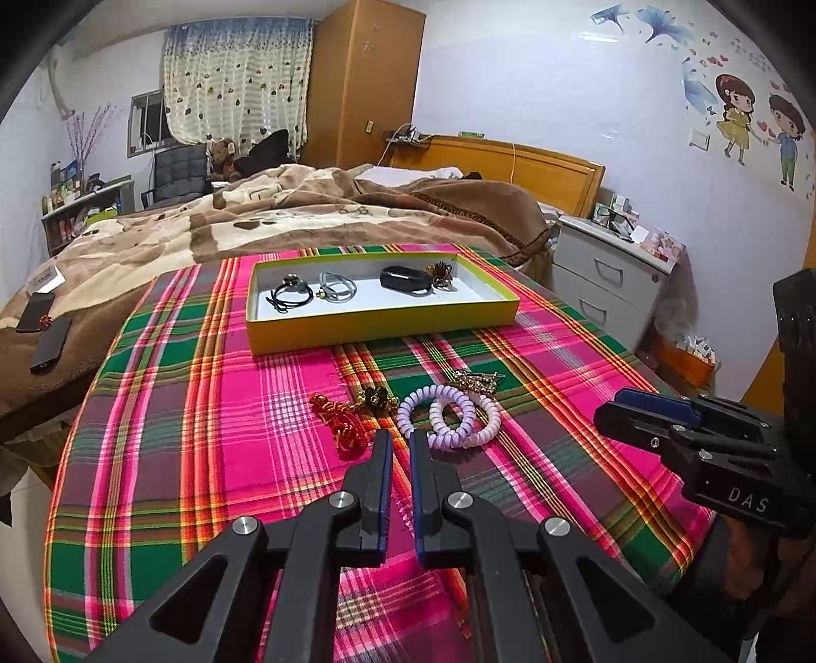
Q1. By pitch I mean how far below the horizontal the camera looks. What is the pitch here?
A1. about 32°

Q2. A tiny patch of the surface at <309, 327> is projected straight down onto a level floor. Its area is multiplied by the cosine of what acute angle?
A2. about 88°

